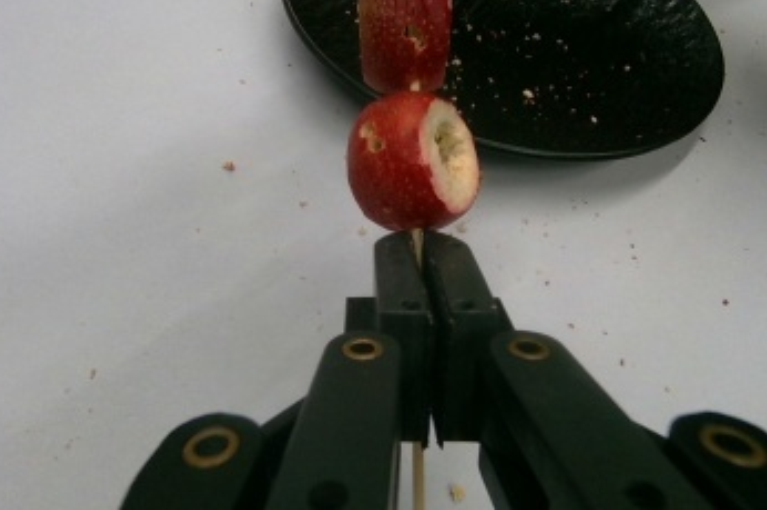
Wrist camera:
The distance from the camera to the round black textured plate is 22 cm.
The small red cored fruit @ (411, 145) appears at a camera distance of 8 cm.
